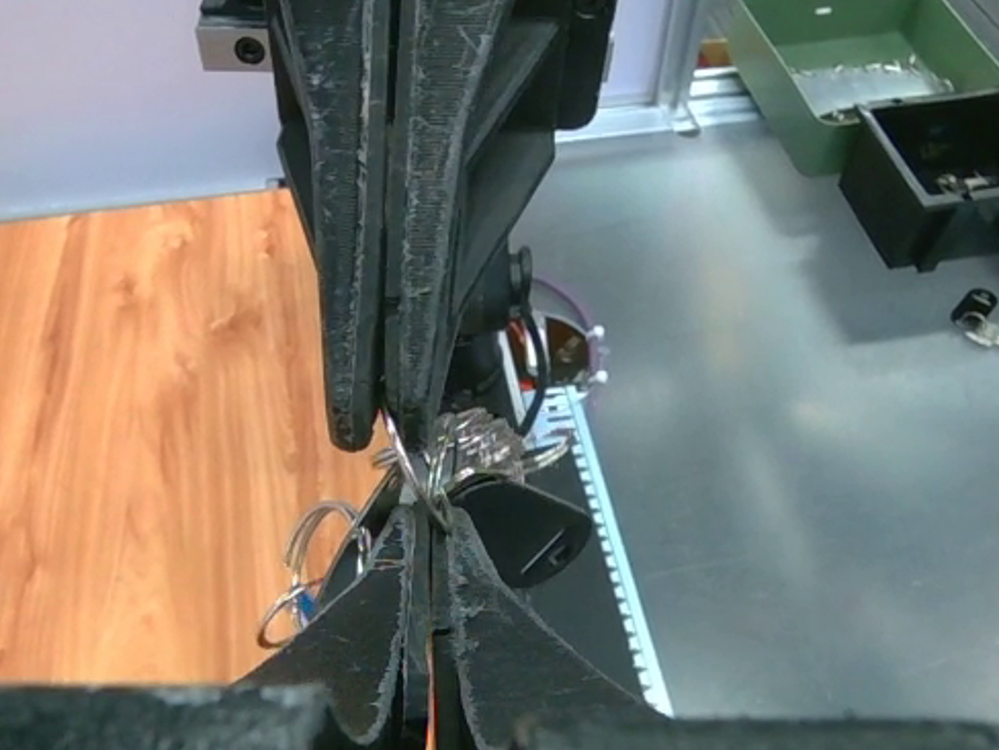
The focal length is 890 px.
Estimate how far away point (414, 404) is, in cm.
11.9
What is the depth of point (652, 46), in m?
0.80
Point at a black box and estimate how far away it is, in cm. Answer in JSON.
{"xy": [942, 197], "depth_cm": 63.9}
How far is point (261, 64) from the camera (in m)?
0.17
